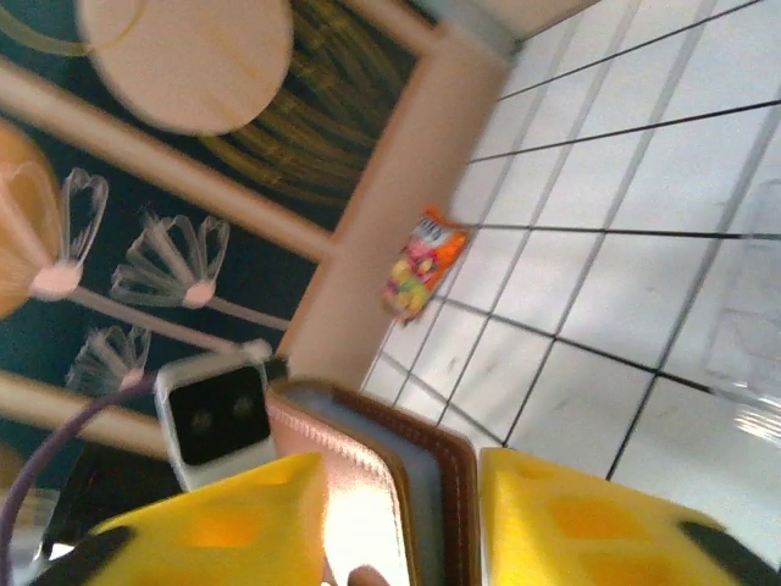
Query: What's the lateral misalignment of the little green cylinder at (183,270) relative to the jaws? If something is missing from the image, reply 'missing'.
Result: missing
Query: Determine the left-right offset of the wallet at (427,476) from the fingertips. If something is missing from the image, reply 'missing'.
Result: Right: 0.005 metres.
